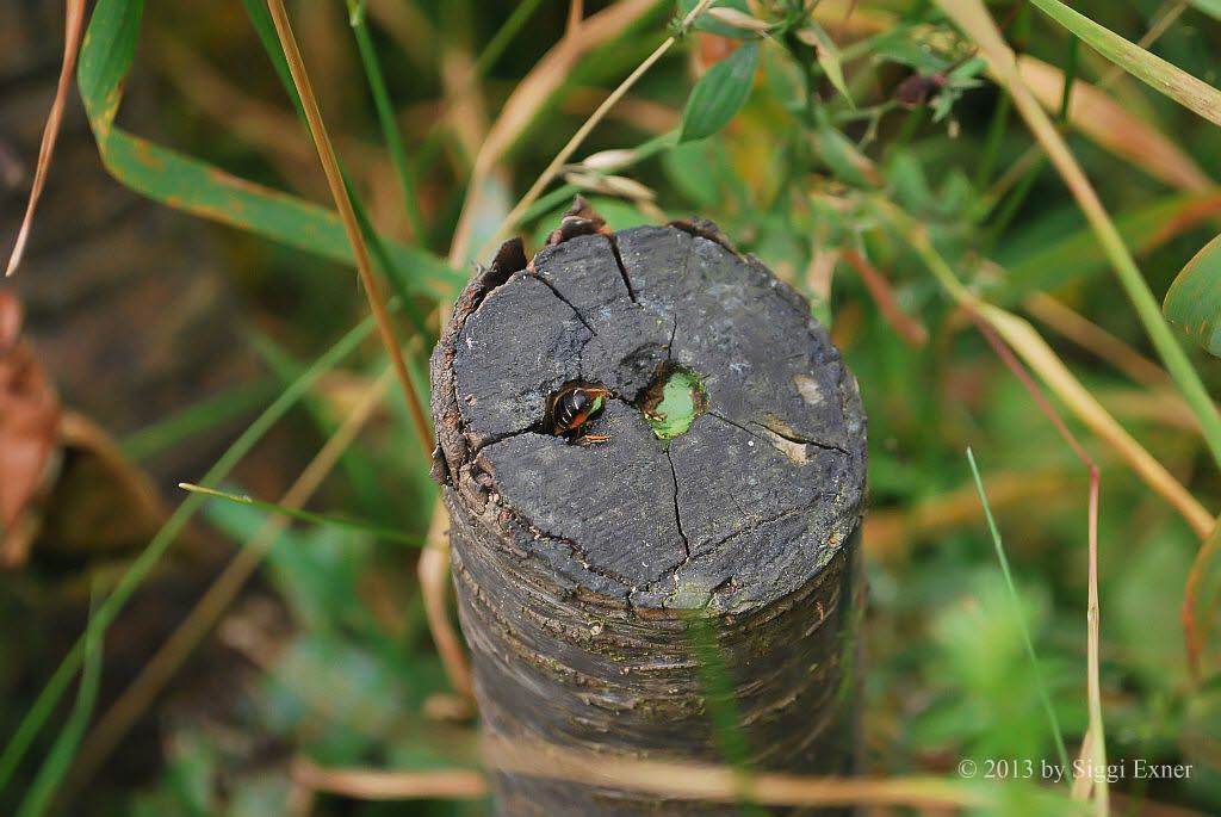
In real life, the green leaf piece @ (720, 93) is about 2.1 centimetres long.
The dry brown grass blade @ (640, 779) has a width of 0.5 centimetres.
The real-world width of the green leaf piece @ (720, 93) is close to 0.9 centimetres.
